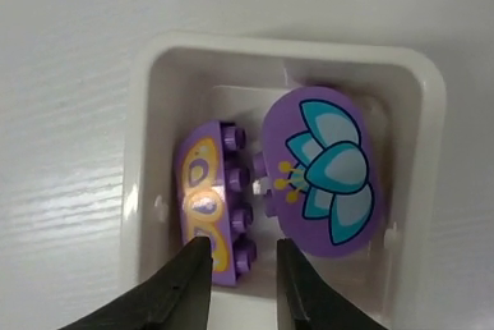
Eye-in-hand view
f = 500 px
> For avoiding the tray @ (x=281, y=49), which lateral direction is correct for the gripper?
left
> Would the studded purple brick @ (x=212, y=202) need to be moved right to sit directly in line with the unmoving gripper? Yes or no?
yes
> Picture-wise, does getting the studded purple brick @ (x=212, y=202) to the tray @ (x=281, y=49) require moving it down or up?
up
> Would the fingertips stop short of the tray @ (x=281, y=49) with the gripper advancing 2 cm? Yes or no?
yes
